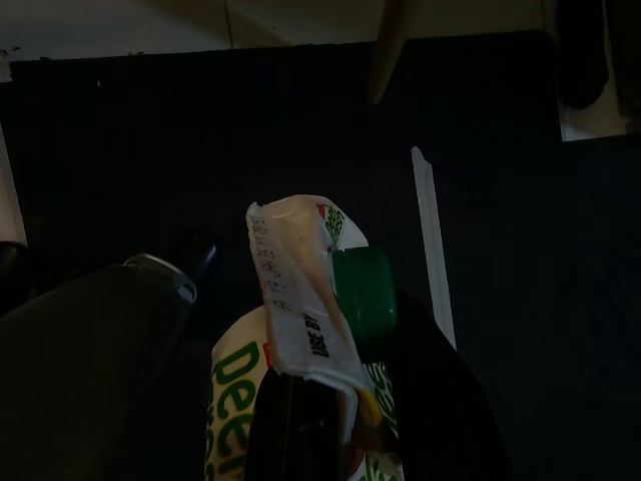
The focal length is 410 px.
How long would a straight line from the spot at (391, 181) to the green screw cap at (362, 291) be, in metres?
0.628
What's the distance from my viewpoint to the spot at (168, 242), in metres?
0.648
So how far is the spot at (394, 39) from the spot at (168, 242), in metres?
0.452
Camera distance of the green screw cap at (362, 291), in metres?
0.080
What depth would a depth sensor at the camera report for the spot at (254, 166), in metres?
0.661
